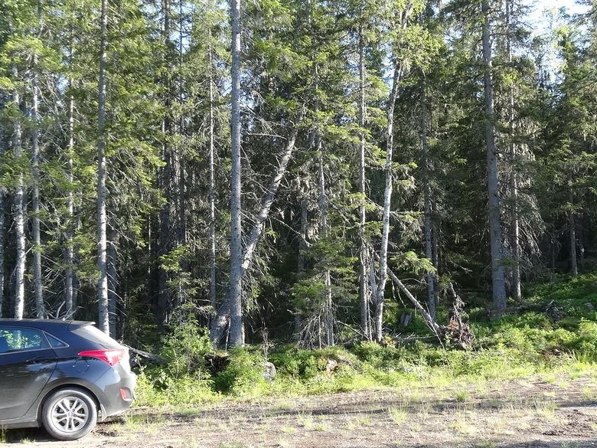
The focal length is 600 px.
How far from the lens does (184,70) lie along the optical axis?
21685mm

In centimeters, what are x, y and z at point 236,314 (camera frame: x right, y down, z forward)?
(-162, 244, 1621)

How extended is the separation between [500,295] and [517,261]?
158 centimetres

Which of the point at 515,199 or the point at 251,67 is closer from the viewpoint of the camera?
the point at 251,67

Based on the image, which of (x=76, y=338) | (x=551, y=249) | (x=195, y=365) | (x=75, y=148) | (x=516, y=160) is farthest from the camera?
(x=551, y=249)

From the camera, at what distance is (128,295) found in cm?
2692

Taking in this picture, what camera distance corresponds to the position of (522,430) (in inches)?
278

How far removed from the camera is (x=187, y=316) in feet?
67.0

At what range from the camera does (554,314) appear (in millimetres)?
22419

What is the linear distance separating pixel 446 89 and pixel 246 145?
9.06 m

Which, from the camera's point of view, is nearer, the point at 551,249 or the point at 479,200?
the point at 479,200

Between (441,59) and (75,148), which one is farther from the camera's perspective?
(441,59)

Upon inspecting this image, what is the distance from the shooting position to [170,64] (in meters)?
22.0

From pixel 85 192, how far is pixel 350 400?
35.9 ft

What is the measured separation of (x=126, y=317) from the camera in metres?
25.5

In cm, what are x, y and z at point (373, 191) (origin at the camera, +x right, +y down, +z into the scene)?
(302, -128, 2387)

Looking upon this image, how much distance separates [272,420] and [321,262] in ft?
32.5

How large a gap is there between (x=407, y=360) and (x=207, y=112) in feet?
37.5

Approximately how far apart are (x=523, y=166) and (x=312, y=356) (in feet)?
42.2

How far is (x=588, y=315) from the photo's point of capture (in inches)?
850

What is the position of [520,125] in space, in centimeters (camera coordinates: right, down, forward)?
(1004, -439, 2691)

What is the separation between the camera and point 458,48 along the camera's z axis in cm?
2599

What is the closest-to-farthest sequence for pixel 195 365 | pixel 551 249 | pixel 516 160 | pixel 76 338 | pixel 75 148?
pixel 76 338, pixel 195 365, pixel 75 148, pixel 516 160, pixel 551 249
